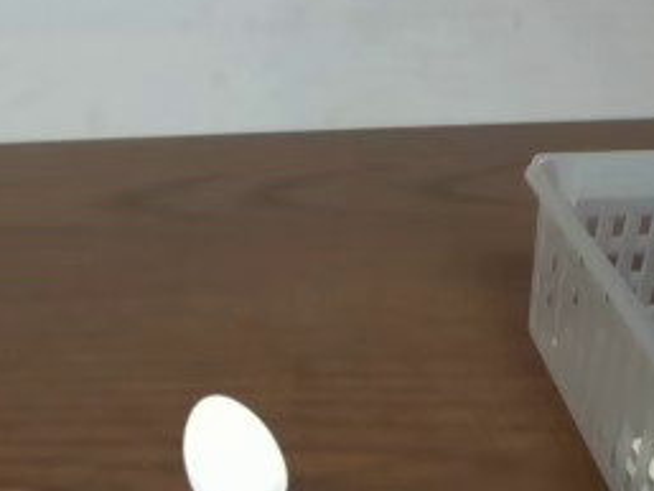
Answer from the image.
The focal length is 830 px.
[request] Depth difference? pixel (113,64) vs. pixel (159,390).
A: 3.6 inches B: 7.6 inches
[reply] B
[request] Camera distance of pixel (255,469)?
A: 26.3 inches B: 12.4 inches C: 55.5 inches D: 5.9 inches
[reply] B
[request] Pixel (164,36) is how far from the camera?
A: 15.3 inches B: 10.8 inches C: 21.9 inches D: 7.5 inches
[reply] C
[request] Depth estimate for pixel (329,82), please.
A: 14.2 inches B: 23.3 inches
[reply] B
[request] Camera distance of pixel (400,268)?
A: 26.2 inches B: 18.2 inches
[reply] B
